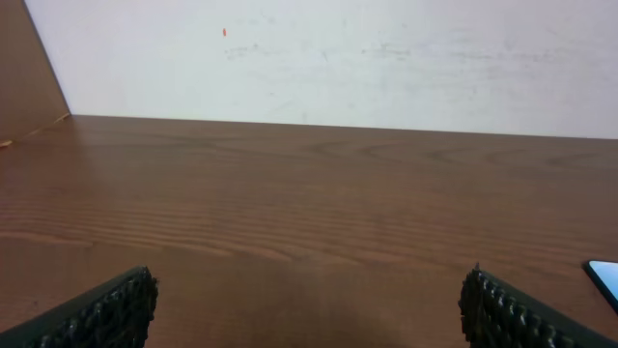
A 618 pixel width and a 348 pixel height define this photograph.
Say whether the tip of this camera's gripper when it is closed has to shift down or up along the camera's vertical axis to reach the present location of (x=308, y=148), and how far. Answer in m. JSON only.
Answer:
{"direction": "up", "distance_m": 0.078}

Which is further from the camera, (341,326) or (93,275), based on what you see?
(93,275)

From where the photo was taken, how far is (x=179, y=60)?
567 millimetres

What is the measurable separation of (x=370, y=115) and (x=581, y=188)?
13.39 inches

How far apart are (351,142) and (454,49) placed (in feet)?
0.760

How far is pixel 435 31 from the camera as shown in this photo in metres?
0.512

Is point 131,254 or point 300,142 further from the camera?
point 300,142

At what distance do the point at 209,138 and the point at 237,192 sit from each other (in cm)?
18.4

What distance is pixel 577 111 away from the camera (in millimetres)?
568

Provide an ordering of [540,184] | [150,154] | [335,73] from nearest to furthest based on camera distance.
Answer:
1. [540,184]
2. [150,154]
3. [335,73]

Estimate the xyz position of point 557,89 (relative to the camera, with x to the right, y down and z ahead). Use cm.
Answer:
(43.6, -15.0, 54.9)

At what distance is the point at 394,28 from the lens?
0.514 metres

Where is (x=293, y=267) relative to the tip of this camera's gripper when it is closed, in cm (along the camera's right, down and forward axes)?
(-1.7, 5.9, 21.8)

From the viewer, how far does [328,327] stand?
259 millimetres

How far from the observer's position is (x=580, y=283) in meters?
0.300

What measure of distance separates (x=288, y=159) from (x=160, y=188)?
0.615 feet

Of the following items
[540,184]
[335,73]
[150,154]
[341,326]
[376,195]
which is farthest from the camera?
[335,73]

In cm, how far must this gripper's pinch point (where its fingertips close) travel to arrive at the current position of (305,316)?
19.2

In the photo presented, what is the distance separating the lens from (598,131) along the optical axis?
1.921 ft

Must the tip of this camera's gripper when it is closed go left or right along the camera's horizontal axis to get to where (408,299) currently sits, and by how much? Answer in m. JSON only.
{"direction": "right", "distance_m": 0.089}

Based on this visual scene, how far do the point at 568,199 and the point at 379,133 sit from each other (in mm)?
297

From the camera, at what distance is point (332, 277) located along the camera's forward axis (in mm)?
302

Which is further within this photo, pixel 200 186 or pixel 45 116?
pixel 45 116

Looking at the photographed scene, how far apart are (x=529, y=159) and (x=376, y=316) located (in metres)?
0.417

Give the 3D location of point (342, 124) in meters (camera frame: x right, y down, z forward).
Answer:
(0.060, -0.097, 0.610)

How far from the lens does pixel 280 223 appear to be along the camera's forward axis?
1.210ft

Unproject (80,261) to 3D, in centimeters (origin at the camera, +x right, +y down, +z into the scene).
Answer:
(-23.3, 8.8, 31.3)
